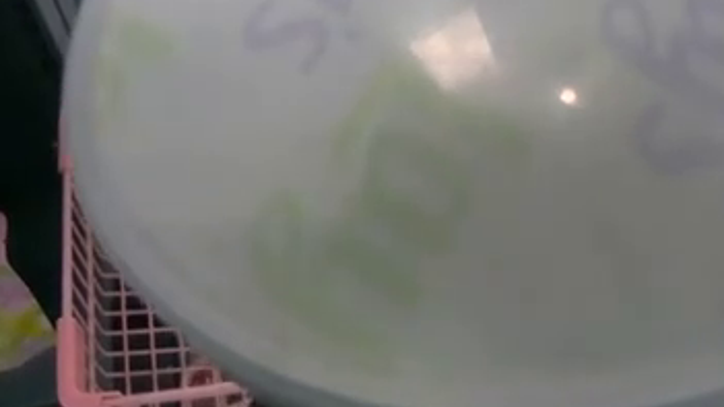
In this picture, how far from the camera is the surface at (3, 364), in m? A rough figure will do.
Depth: 0.74 m.
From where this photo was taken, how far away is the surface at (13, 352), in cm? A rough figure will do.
Approximately 73 cm.
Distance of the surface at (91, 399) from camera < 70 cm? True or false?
true
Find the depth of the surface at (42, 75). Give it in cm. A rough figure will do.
Somewhere near 72 cm.
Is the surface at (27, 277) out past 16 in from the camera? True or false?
true
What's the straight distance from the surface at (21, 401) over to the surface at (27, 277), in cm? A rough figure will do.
My estimate is 13 cm.
